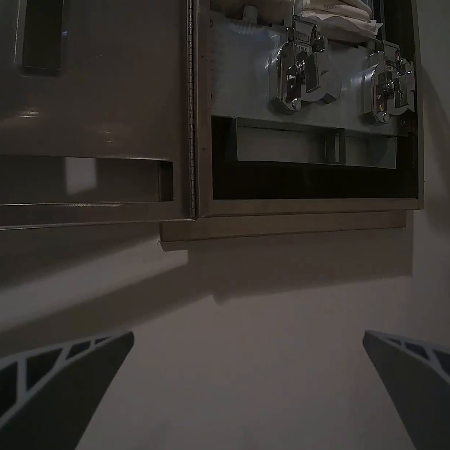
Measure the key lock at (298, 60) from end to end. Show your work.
Physical size ≈ 7.8 cm
Endpoints: (289, 27), (310, 102)
Size in pixels = √((310 - 289)² + (102 - 27)²) = 78 px
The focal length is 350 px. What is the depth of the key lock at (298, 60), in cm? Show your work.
Depth = focal length × physical size / size in pixels = 350 × 7.8 / 78 = 35.0 cm
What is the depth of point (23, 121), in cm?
24.0
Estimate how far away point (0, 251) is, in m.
0.284
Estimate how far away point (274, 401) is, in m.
0.422
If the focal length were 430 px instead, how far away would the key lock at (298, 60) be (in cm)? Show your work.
Depth = focal length × physical size / size in pixels = 430 × 7.8 / 78 = 43.0 cm
